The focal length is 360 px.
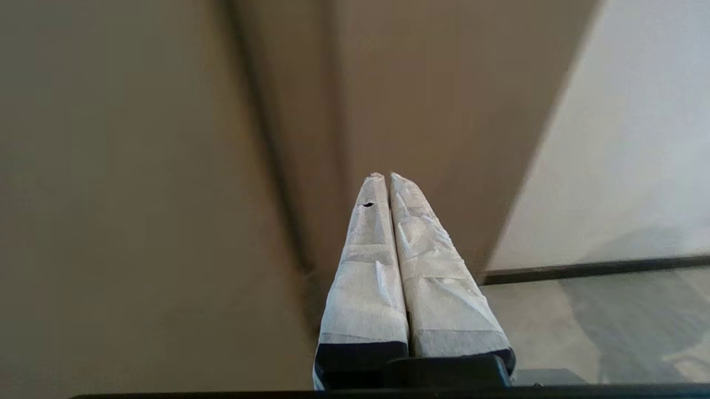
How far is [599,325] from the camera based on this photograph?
2.546 ft

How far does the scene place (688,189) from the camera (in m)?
0.66

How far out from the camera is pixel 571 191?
0.64 m

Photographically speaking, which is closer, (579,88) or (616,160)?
(579,88)

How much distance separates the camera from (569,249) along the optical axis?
789mm

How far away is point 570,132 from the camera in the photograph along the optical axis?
0.54 m

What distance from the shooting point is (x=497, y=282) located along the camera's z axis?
852 mm

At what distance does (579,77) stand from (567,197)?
255mm

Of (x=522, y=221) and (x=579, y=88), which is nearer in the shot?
(x=579, y=88)

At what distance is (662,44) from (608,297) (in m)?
0.59

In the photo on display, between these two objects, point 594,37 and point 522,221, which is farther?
point 522,221

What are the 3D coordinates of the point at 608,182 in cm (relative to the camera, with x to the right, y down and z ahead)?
(44.1, -4.2, 63.1)

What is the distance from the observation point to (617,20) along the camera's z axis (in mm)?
418

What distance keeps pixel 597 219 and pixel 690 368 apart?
1.133ft

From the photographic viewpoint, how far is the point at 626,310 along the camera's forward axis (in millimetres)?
796

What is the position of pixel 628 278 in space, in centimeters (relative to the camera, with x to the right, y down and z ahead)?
(64.1, 17.0, 84.8)

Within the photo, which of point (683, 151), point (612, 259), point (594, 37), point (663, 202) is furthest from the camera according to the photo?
point (612, 259)

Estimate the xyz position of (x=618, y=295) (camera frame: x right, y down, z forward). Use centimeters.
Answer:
(59.8, 20.4, 82.2)

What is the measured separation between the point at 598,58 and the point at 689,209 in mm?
472

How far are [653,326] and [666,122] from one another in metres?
0.48

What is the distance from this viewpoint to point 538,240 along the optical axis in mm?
757

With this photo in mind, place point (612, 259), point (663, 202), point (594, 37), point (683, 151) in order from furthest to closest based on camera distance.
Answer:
point (612, 259) → point (663, 202) → point (683, 151) → point (594, 37)

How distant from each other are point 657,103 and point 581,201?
8.16 inches
